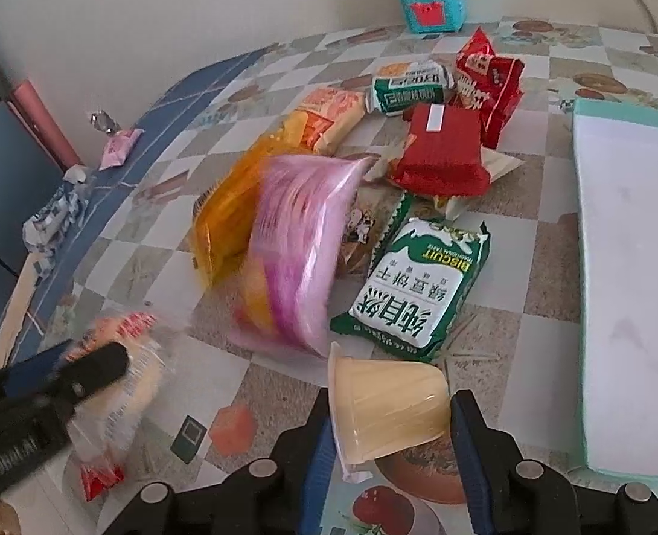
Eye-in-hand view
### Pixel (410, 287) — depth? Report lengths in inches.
The camera is 6.4 in from pixel (410, 287).

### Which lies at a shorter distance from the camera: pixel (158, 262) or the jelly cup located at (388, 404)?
That's the jelly cup located at (388, 404).

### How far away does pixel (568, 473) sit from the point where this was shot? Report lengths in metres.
About 0.109 m.

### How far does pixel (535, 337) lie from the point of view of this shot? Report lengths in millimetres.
150 mm, roughly.

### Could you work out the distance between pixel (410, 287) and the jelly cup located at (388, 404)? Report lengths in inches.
Just about 2.6 in.

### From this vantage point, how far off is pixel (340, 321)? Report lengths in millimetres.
Looks like 181 mm.

